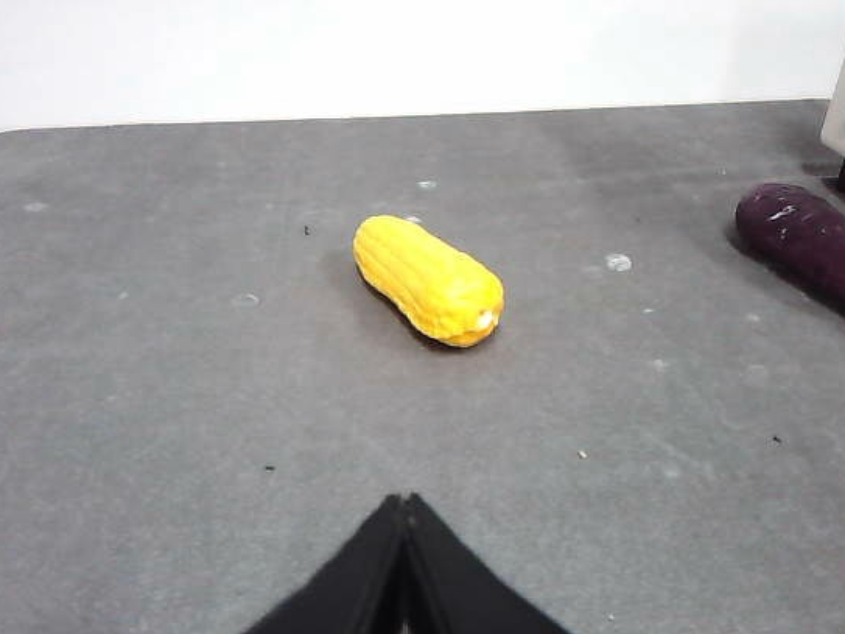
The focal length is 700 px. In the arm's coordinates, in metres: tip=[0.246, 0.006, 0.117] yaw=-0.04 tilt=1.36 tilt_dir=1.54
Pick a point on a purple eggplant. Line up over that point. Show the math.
Purple eggplant: at (819, 250)
Where the gripper would land: below the image
Error right in the image ≈ 0.229 m
Error up in the image ≈ 0.284 m
Image right, in the arm's axes = (cos(yaw), sin(yaw)) = (cos(-0.04), sin(-0.04)) = (0.999, -0.040)
Image up, in the arm's axes = (-sin(yaw), cos(yaw)) = (0.040, 0.999)
Move = error right × image right + error up × image up = 0.229 × (0.999, -0.040) + 0.284 × (0.040, 0.999) = (0.240, 0.275) m
Goal = tip + move = (0.246, 0.006) + (0.240, 0.275) = (0.486, 0.281) m
Length of the move = √(0.240² + 0.275²) = 0.365 m
Lined up to begin with (within 0.02 m)? 0.365 ≥ 0.02, so no
